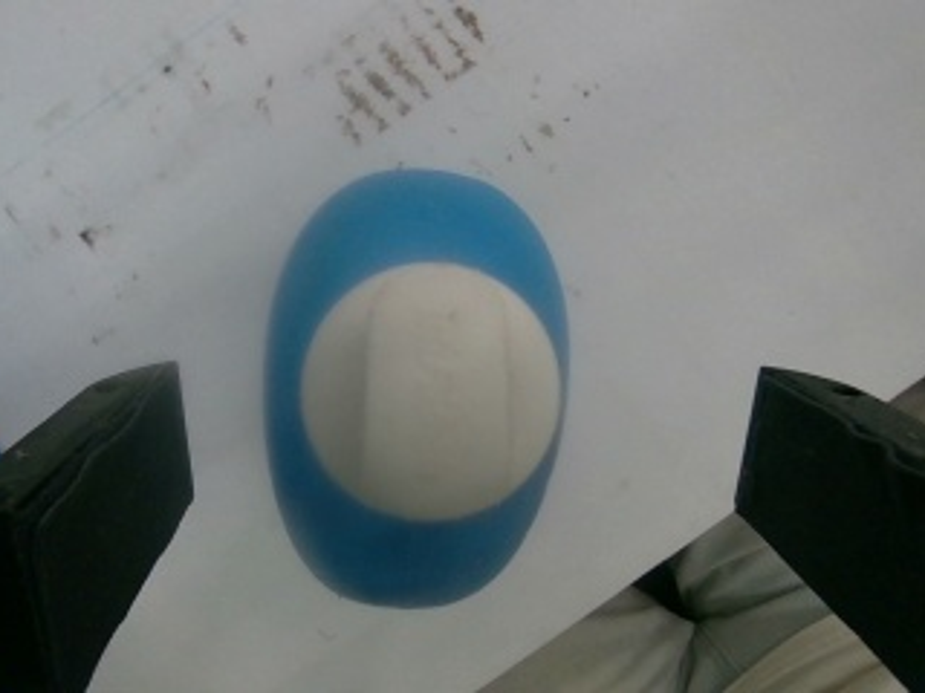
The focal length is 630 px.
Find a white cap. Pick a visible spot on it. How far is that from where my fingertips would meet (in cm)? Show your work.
Where the fingertips would meet: at (453, 388), depth ≈ 11.4 cm
White cap: at (432, 391), depth ≈ 7.1 cm
Forward = object depth - fingertip depth = 7.1 - 11.4 = -4.3 cm
Right of the fingertips ≈ -0.6 cm
Down from the fingertips ≈ -0.2 cm
Straight-line distance = √(forward² + right² + down²) = √((-4.3)² + (-0.6)² + (-0.2)²) = 4.3 cm
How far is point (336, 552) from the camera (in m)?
0.100
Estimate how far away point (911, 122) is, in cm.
26.7
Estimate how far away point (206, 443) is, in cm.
26.6
